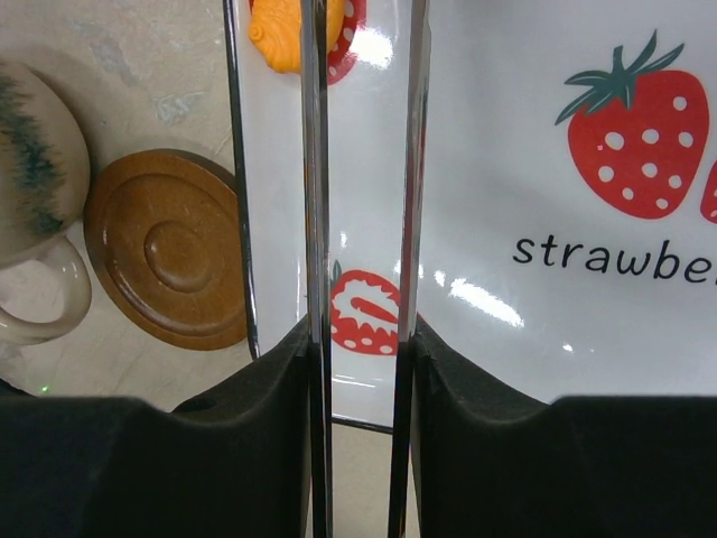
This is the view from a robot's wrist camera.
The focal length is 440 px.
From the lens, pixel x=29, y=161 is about 6.9 inches away.
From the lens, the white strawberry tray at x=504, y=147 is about 6.9 inches away.
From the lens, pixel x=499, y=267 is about 7.7 inches away.
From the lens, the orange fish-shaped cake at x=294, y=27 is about 6.2 inches away.
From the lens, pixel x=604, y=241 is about 7.1 inches away.
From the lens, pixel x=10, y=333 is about 7.3 inches away.
